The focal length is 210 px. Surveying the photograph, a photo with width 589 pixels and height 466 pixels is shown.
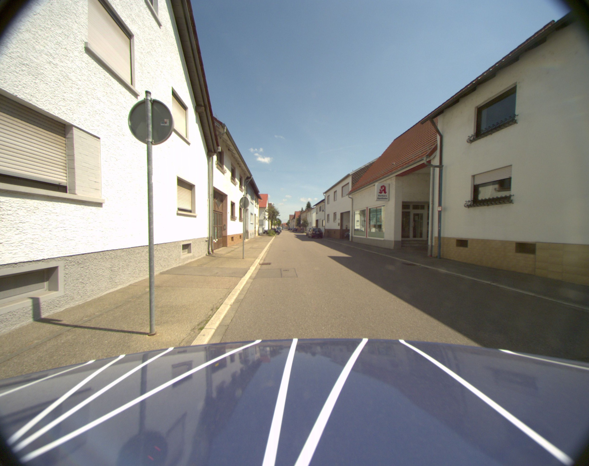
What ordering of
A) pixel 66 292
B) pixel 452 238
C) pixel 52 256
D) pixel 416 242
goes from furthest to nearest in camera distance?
1. pixel 416 242
2. pixel 452 238
3. pixel 66 292
4. pixel 52 256

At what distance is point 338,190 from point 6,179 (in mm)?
27195

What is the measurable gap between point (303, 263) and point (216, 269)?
12.7ft

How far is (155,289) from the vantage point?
529 centimetres

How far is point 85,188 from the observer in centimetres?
391

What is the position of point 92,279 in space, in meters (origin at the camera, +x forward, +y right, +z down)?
(4.07, -3.99, 0.86)

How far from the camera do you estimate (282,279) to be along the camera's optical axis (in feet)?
21.9

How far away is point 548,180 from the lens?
602 centimetres

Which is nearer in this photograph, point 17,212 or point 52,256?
point 17,212

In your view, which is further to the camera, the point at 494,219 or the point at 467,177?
the point at 467,177

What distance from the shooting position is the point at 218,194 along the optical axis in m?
13.3

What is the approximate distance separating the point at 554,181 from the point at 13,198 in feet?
38.3

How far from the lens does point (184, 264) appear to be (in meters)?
7.77

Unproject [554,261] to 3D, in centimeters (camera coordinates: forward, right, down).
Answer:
(588, 738, 74)

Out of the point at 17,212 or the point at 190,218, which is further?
the point at 190,218

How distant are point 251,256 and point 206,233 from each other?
2694mm

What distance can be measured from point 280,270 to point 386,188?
35.0ft

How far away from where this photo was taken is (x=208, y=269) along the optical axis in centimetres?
783

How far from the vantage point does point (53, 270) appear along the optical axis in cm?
336

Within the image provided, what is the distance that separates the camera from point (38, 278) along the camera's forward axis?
124 inches

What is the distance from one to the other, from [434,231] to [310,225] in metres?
52.3

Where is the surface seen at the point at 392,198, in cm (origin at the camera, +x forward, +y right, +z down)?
(1446, 677, -258)

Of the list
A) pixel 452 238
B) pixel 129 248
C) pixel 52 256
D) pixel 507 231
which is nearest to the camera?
pixel 52 256
